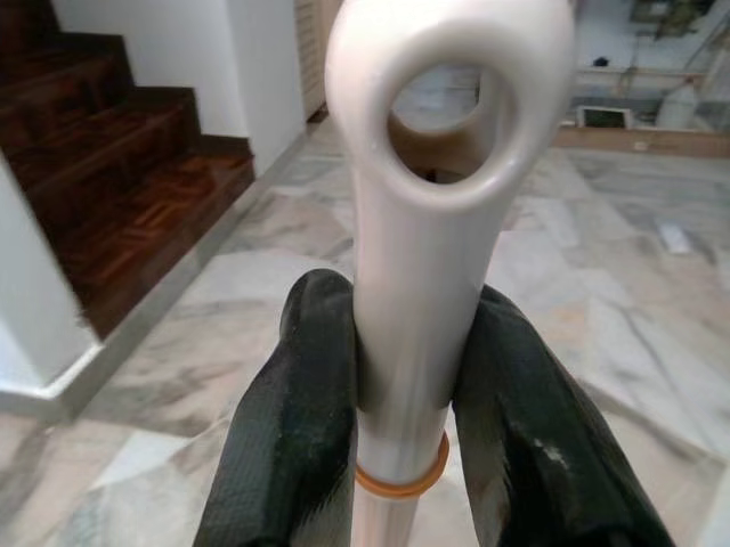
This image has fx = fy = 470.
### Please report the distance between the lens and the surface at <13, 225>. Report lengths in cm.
82.0

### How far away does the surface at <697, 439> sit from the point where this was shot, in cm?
90.3

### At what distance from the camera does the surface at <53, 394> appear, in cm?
91.0

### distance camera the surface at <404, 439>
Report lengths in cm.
9.5

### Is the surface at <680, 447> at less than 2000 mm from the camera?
yes

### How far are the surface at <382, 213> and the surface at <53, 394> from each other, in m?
1.085

